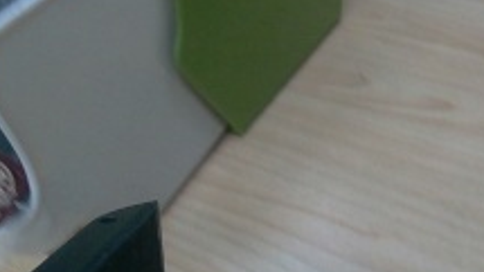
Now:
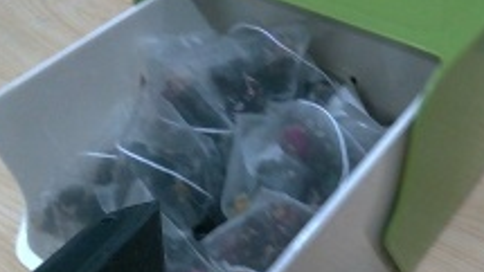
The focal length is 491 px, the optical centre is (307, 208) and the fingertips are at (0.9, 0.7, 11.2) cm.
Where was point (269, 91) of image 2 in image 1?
out of view
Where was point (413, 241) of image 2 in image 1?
[236, 89]
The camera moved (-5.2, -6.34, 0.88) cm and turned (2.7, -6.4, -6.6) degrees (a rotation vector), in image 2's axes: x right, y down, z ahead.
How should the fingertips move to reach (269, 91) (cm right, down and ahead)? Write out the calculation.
In image 1: out of view, so can't triangulate
Estimated depth ≈ 20.3 cm
Right of the camera = (x - centre x) * depth / focal length = (269 - 307) * 20.3 / 491 = -1.6 cm
Down from the camera = (y - centre y) * depth / focal length = (91 - 208) * 20.3 / 491 = -4.8 cm
Offset = (right, down, depth) - fingertips = (-1.6, -4.8, 20.3) - (0.9, 0.7, 11.2) = (-2.5, -5.5, 9.1) cm
Between the fingers? no
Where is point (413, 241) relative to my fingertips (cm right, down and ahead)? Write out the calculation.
In image 1: (236, 89)
Lens distortion: small
With the camera's turn undone = (236, 89) rotated by (-2.7, 6.4, 6.6) degrees = (304, 110)
Parallax in y = 110 - 241 = -131 px
Pixels from centre = 110 - 208 = -98 px
Depth = (focal length * move down - pixels from centre * move ahead) / parallax = (491 * (-6.34) - (-98) * 0.88) / (-131) = (-3112.94 - (-86.24)) / (-131) = -3026.7 / (-131) = 23.1 cm
Right of the camera = (x - centre x) * depth / focal length = (413 - 307) * 23.1 / 491 = 5.0 cm
Down from the camera = (y - centre y) * depth / focal length = (241 - 208) * 23.1 / 491 = 1.6 cm
Offset = (right, down, depth) - fingertips = (5.0, 1.6, 23.1) - (0.9, 0.7, 11.2) = (4.1, 0.9, 11.9) cm
Between the fingers? no
